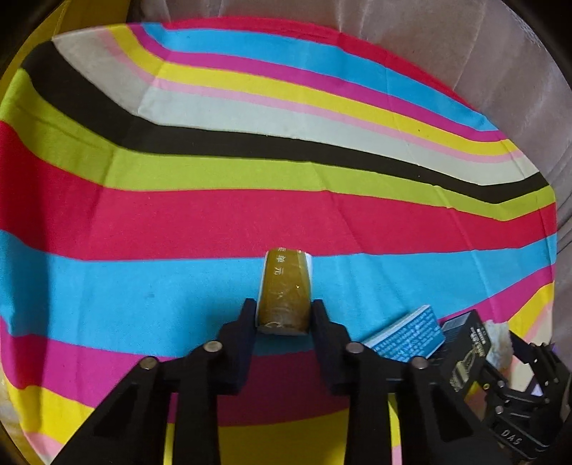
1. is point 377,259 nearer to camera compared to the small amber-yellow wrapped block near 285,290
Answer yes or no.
No.
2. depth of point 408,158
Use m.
0.273 m.
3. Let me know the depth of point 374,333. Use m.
0.131 m.
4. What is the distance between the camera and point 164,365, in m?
0.069 m.
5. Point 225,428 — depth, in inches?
3.5 in.
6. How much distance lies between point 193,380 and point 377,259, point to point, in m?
0.152 m.
